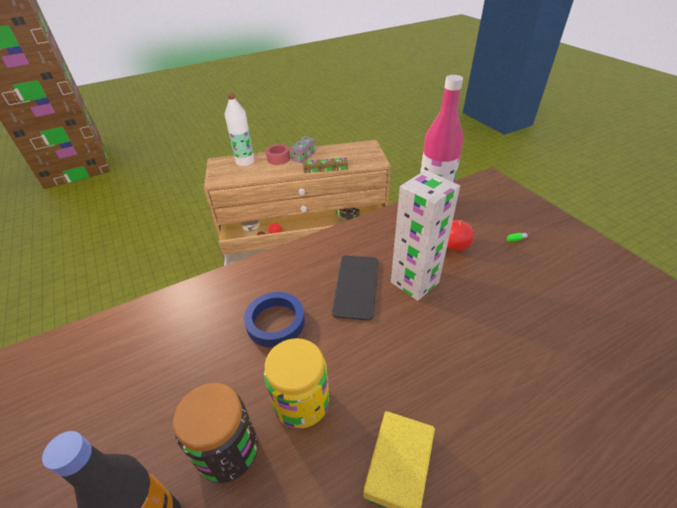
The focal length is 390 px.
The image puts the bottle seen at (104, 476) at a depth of 357 mm.
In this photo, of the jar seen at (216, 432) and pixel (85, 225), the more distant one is pixel (85, 225).
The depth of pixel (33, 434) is 567 mm.
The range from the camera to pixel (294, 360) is 521 mm.
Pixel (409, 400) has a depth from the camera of 591 mm.
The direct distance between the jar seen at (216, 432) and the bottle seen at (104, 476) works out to 117 mm.
